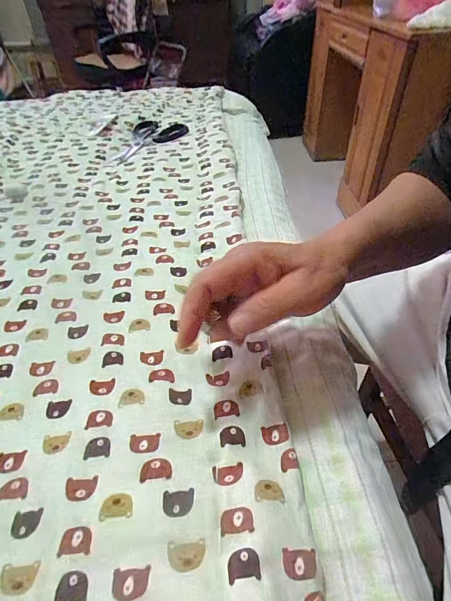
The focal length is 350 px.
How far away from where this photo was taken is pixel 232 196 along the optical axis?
1.497ft

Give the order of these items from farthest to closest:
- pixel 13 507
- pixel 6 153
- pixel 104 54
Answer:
pixel 104 54 → pixel 6 153 → pixel 13 507

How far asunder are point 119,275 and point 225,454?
0.207m

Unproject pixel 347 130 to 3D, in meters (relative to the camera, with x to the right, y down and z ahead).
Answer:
(0.601, -0.842, 1.735)

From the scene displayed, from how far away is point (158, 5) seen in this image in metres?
1.837

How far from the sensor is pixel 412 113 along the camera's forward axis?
1.022 metres

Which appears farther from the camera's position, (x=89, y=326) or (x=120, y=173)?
(x=120, y=173)

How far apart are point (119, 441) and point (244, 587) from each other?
0.359 ft

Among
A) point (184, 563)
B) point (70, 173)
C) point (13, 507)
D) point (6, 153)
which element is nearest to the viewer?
point (184, 563)

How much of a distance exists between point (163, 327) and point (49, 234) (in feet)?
0.689

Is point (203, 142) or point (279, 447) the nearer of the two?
point (279, 447)

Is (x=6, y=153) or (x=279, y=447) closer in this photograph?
(x=279, y=447)

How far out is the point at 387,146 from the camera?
1.102 meters

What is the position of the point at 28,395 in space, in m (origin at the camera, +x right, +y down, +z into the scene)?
(-0.147, 0.071, 0.260)

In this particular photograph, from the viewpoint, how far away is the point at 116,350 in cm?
28.5

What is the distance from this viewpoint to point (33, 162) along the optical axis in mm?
568

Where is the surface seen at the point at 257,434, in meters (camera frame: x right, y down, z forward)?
(0.021, 0.091, 0.235)

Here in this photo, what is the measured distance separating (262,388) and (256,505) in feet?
0.264

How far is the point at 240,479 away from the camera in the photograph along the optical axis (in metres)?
0.209

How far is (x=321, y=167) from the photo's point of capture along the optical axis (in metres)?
1.875

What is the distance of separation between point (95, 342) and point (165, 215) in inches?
7.96

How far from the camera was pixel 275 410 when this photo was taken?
0.245 meters

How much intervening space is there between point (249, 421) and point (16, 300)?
246mm
